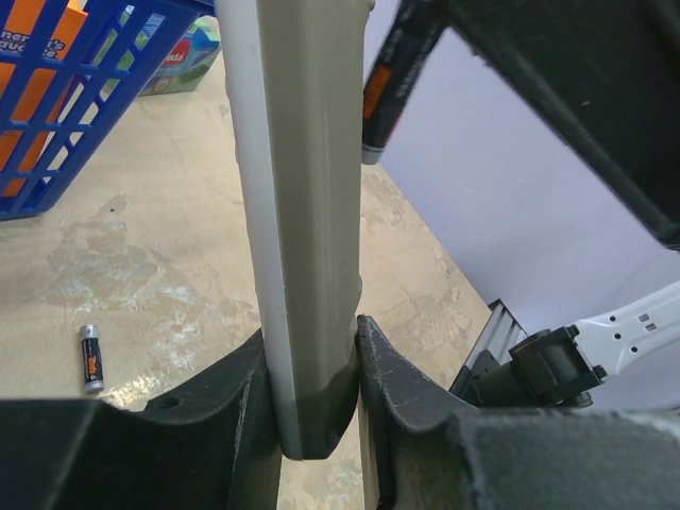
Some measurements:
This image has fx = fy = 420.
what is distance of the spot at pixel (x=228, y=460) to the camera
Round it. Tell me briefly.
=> Roughly 7 cm from the viewpoint.
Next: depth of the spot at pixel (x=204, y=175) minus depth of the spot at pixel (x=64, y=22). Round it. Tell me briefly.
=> The spot at pixel (x=204, y=175) sits 26 cm further back.
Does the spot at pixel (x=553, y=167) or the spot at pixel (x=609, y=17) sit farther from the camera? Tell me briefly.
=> The spot at pixel (x=553, y=167), it's more distant.
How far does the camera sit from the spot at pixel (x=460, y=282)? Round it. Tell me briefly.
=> 74 cm, roughly.
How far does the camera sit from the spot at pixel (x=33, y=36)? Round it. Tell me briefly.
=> Maybe 17 cm.
